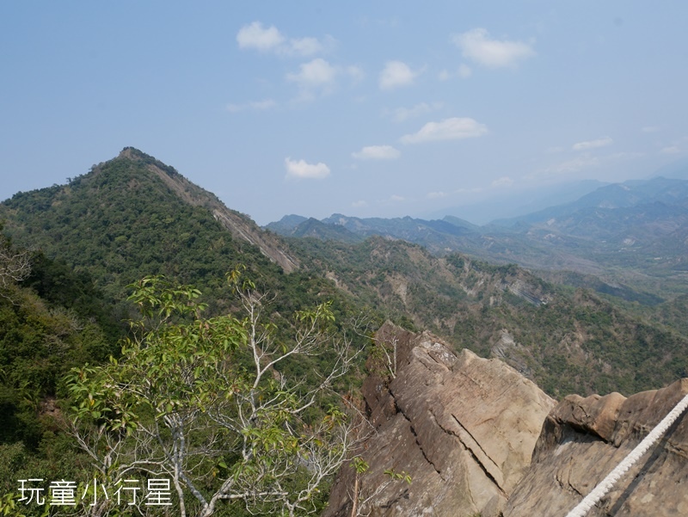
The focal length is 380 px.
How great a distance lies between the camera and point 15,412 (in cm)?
1656

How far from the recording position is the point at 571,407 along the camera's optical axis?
643cm

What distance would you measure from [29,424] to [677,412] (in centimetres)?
2218

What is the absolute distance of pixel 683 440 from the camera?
378cm

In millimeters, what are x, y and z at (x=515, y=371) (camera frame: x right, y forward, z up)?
(4710, 10312, -3093)

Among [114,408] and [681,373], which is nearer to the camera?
[114,408]

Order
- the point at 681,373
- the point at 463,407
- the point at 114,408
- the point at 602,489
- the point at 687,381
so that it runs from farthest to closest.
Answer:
1. the point at 681,373
2. the point at 463,407
3. the point at 114,408
4. the point at 687,381
5. the point at 602,489

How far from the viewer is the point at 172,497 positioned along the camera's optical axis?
13.2 metres

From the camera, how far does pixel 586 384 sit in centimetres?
7156

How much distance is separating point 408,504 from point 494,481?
1977 mm

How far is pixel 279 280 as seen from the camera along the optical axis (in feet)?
213

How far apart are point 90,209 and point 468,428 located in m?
88.4

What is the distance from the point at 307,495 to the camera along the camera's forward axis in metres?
5.70

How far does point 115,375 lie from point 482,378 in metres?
8.65

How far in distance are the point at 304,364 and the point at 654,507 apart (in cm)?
4357

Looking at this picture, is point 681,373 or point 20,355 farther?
point 681,373

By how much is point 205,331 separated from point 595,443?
6057 millimetres

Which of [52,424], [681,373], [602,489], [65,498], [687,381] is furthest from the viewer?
[681,373]

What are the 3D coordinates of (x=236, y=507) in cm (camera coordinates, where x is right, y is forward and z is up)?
(-435, 1527, -1010)

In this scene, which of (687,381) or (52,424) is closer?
(687,381)

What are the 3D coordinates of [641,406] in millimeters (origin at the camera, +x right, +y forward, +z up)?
(3870, 4879, -1921)

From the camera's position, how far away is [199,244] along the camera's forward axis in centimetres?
6341

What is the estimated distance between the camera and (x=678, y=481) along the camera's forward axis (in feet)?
11.8
